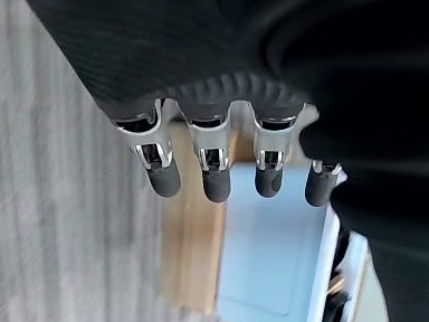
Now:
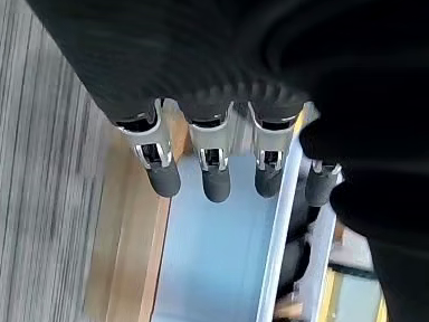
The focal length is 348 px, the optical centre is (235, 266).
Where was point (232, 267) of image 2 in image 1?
[286, 265]
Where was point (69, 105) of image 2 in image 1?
hidden
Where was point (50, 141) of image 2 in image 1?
[122, 161]
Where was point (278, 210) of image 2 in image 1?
[327, 221]
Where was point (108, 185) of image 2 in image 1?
hidden
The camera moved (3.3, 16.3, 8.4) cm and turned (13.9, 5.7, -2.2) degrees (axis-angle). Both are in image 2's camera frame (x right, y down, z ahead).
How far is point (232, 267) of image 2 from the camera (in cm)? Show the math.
In image 1: (286, 265)
Lens distortion: small
Corrected for the turn = (286, 265) rotated by (-13.9, -5.7, 2.2) degrees = (250, 352)
Shift in y = 352 - 267 = 85 px
Pixels from centre = 352 - 266 = 86 px
Depth = (focal length · move down - pixels from centre · move ahead) / shift = (348 · 16.3 - 86 · 8.4) / 85 = (5672.4 - 722.4) / 85 = 4950 / 85 = 58.2 cm
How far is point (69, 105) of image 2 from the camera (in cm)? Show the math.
In image 1: hidden, so can't triangulate
Depth ≈ 60.3 cm
